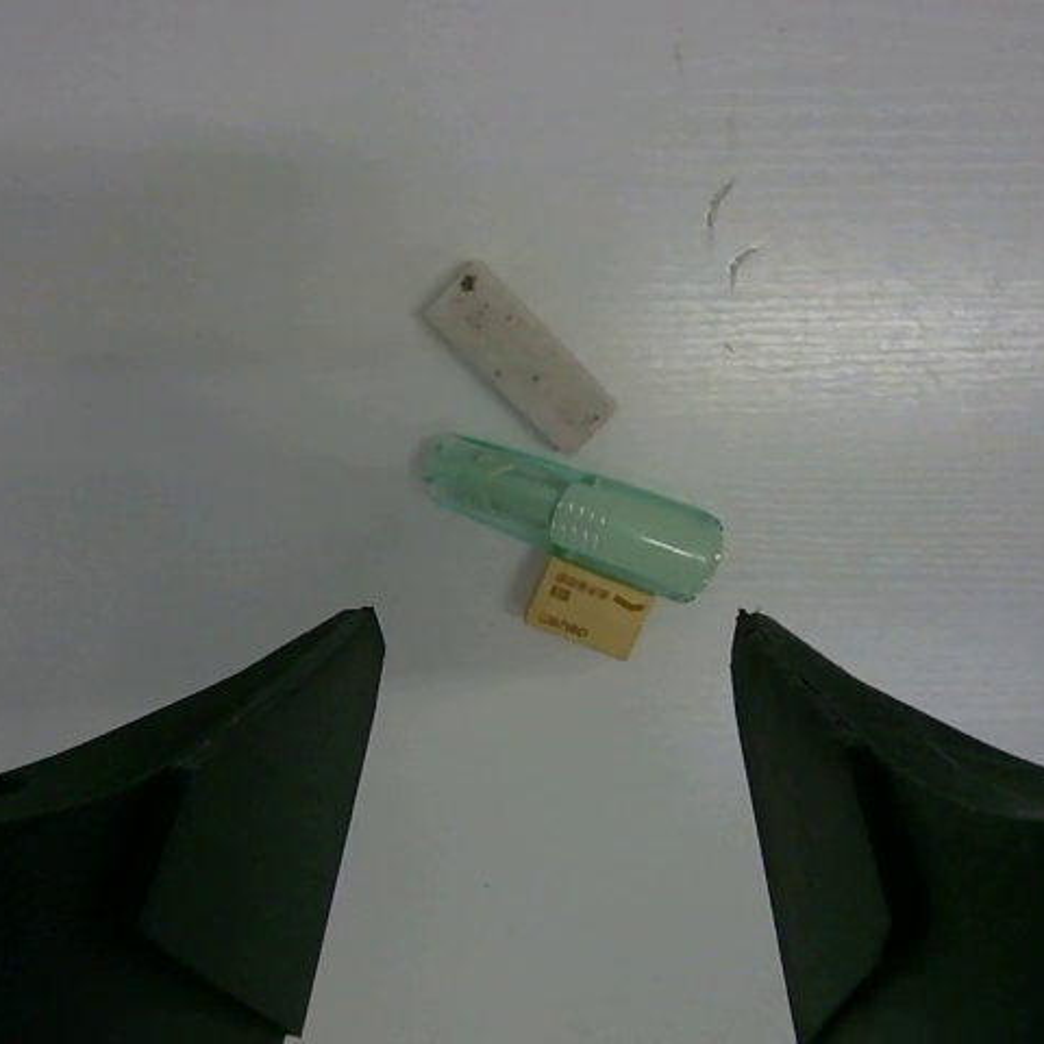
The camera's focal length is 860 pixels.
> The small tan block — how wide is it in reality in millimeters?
The small tan block: about 20 millimeters.
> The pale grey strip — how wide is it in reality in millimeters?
The pale grey strip: about 21 millimeters.
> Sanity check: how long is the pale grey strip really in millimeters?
I'd put the pale grey strip at 54 millimeters.
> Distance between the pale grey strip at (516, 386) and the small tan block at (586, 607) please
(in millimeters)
Straight line: 65 millimeters.
